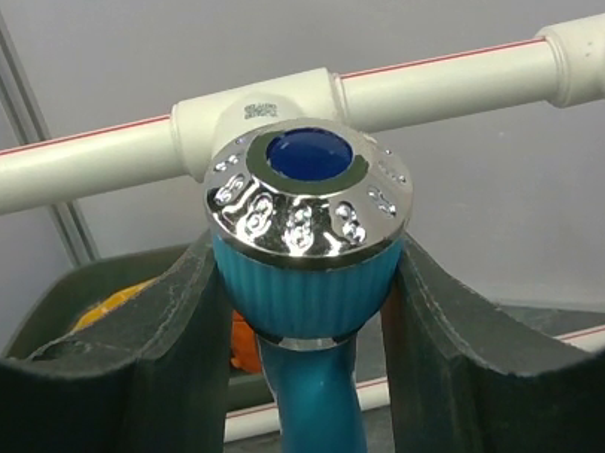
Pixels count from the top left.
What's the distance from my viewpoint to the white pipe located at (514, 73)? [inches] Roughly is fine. Around 9 inches.
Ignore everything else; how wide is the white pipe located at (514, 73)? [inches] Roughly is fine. Around 1 inch.
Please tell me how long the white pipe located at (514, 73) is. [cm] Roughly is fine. Around 8 centimetres.
